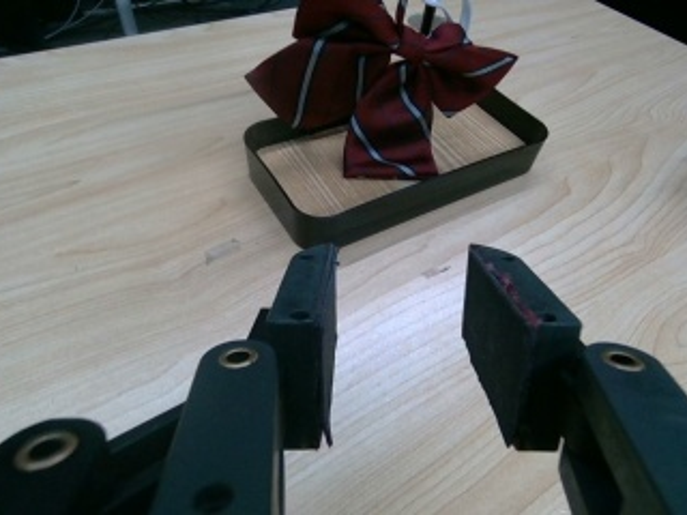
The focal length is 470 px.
When the spot at pixel (267, 177) and the spot at pixel (142, 391) are compared by distance to the camera, the closer is the spot at pixel (142, 391).
Seen from the camera, the shallow black-rimmed wooden tray near (406, 202) lies at a depth of 285 mm.
The spot at pixel (518, 378) sits 77 mm from the camera.
A string stretched from the shallow black-rimmed wooden tray near (406, 202) to the spot at pixel (518, 378) would measure 215 mm.
The depth of the spot at pixel (550, 104) is 407 mm.
The estimated depth of the spot at pixel (436, 172) from the camera is 307 mm.
The depth of the spot at pixel (228, 127) is 349 mm.
The range from the camera to the spot at pixel (685, 114) is 415 mm.
